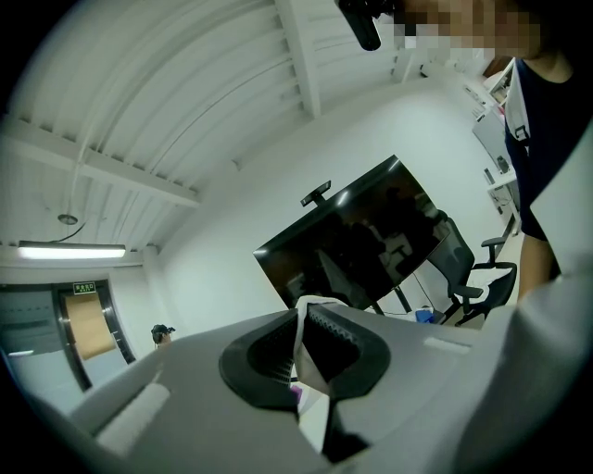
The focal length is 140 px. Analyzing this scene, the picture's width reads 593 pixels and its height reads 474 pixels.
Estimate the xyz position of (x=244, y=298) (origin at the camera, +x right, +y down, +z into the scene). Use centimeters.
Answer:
(-57.5, 70.9, 136.5)

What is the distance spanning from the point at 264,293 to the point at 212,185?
1.470 metres

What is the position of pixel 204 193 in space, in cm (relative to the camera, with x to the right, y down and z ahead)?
(-122.9, -51.4, 160.4)

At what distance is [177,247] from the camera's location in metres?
1.640

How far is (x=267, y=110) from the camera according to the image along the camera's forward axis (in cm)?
116.7

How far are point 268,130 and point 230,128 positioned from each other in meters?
0.461

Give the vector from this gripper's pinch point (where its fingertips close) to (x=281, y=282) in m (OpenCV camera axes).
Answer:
(-0.112, 0.263, 0.736)

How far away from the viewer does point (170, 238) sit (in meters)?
1.688

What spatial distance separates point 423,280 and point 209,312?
229.0cm

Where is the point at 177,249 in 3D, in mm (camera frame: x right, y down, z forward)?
(-1730, 241, 1637)

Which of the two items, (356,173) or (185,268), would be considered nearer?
(356,173)

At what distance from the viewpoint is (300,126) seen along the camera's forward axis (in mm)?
1438

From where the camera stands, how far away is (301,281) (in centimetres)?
82.8

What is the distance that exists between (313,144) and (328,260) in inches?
50.11

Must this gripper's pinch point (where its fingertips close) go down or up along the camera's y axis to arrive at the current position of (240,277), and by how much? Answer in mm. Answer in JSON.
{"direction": "down", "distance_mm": 425}

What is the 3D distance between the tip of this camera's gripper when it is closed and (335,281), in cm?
76.0

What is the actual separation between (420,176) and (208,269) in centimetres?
262.4

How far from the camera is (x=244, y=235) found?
143.4 centimetres

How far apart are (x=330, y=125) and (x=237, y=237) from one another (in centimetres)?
166.8

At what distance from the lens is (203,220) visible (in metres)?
1.569

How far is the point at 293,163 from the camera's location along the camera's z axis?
4.610 feet

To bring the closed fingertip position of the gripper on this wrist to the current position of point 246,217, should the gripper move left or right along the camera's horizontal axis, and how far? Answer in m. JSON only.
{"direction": "left", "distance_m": 0.566}

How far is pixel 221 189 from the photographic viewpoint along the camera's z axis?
155.7cm
